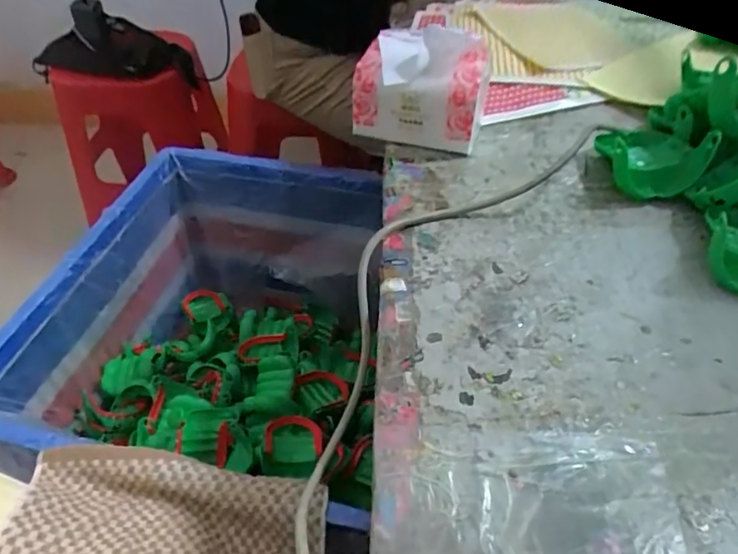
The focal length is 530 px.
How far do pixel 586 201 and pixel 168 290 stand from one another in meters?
0.823

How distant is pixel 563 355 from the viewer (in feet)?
1.266

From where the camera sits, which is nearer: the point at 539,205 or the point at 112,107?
the point at 539,205

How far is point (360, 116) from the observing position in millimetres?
526

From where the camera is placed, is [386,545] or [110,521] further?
[110,521]

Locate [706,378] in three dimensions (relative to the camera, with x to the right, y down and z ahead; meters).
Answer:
(0.235, 0.071, 0.369)

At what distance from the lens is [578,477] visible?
1.063 ft

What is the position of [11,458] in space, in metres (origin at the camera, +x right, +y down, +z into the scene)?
(-0.431, 0.219, 0.638)

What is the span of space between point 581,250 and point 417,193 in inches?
6.03

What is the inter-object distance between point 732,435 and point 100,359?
928 millimetres

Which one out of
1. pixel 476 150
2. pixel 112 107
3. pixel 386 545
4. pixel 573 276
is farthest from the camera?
pixel 112 107

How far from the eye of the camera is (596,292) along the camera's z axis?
1.391ft

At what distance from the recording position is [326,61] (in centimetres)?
79.9

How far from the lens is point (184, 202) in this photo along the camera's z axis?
1.045 meters

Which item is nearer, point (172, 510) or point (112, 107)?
point (172, 510)

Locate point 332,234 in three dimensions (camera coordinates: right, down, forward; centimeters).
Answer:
(-6.9, -7.8, 98.6)

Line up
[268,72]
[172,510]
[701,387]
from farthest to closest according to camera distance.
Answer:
[268,72] → [172,510] → [701,387]

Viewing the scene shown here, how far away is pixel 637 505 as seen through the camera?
31.2 centimetres

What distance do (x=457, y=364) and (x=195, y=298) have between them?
836mm

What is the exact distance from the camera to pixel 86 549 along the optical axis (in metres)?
0.521

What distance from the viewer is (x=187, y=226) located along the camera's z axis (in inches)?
42.37

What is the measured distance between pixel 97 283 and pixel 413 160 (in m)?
0.614

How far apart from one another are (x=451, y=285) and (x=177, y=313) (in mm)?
807
